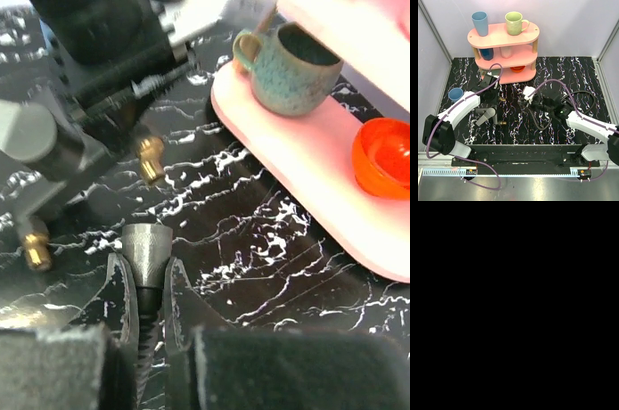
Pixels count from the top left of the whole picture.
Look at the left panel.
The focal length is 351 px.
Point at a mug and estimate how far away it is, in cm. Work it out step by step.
Pixel: (288, 67)
Endpoints: (239, 33), (324, 99)
Size in pixels = √((324 - 239)² + (99 - 33)²) = 108 px
Real size ≈ 14.0 cm
Depth = focal length × real size / size in pixels = 351 × 14.0 / 108 = 45.5 cm
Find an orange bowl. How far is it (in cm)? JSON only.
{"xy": [395, 161], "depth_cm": 42.0}
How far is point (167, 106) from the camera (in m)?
0.498
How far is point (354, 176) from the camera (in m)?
0.445
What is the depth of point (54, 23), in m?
0.197
